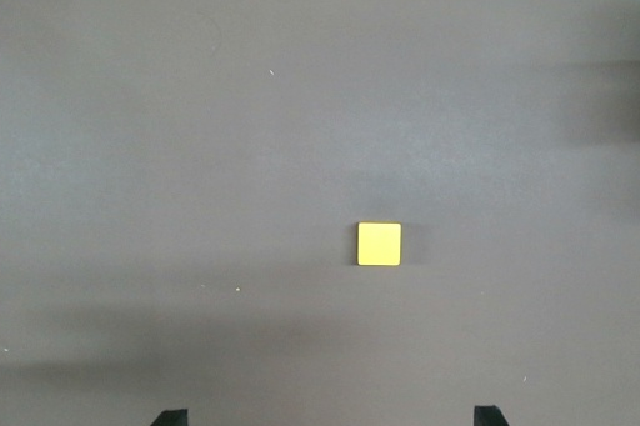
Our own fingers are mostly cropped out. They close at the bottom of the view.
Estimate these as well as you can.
Query: Before grasping the yellow block at (379, 237), should you move the gripper right? Yes or no?
Result: Yes.
Query: Up or down in my own frame, to aim at the yellow block at (379, 237)?
Result: Nudge it up.
Query: how far do I still have to push forward to be even with the yellow block at (379, 237)
Result: About 0.406 m, forward only.
